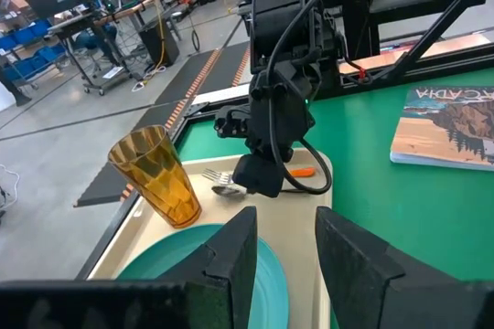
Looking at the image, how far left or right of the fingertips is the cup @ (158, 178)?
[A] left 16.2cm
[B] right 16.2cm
[A] left 16.2cm
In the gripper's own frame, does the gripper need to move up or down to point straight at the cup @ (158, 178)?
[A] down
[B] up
[A] down
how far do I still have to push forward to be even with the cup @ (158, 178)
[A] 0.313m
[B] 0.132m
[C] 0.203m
[A] 0.313m
